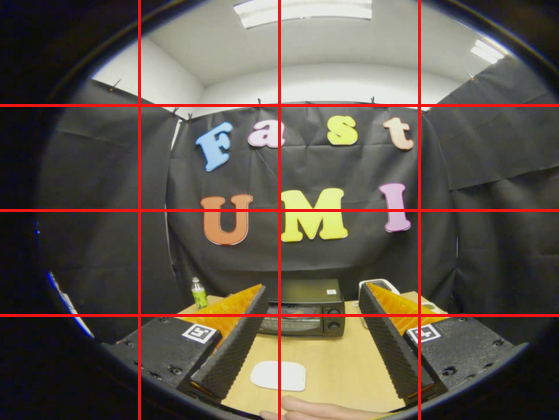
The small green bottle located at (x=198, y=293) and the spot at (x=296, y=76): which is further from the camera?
The spot at (x=296, y=76).

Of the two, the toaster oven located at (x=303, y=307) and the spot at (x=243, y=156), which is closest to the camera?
The toaster oven located at (x=303, y=307).

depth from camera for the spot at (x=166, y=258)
965 millimeters.

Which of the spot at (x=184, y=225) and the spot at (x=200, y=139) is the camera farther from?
The spot at (x=200, y=139).

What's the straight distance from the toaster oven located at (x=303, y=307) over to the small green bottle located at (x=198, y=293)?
469 millimeters.

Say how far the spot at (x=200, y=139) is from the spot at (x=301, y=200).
909 millimeters.

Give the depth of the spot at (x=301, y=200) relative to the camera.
1018 millimeters.

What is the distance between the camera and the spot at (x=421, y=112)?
959 millimeters.

